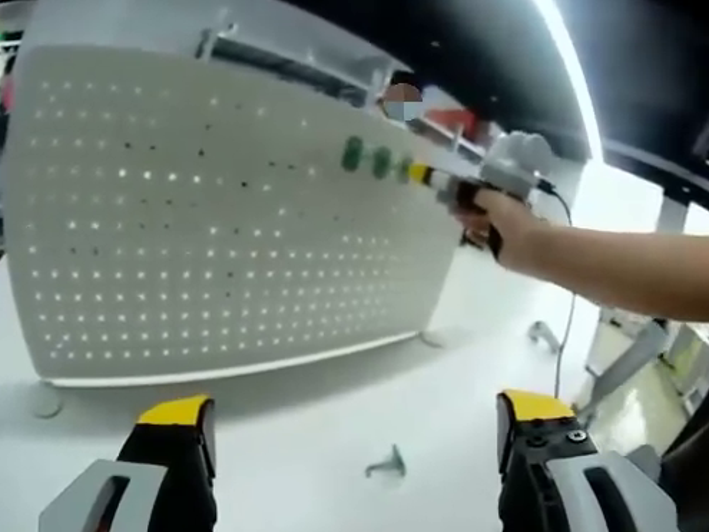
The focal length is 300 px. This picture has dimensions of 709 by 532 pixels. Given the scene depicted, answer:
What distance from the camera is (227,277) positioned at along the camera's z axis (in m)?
0.33

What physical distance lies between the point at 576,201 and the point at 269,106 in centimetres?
524.2

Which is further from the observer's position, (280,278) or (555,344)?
(555,344)

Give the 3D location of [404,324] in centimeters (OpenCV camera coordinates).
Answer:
(10.0, 11.8, 59.6)

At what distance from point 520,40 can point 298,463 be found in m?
3.50

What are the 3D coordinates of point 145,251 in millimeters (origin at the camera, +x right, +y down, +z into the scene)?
(-210, -13, 254)

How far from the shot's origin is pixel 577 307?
1257 mm

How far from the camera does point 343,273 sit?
1.427 feet

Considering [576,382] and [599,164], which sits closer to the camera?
[576,382]

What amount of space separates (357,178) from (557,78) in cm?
370.9

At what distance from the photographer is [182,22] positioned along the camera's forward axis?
162.7 cm

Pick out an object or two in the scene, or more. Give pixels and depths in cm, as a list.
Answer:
- pale loose hook [388,466]: 30.2 cm
- white table [318,508]: 23.0 cm
- white pegboard mounting plate [219,220]: 29.4 cm

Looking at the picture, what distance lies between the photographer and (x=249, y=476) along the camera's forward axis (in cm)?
24.3

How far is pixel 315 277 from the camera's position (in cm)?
40.6

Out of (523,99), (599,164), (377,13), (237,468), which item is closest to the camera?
(237,468)

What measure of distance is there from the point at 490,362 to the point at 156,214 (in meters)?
0.65

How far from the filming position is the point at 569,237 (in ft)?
0.81

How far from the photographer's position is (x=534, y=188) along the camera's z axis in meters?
0.29
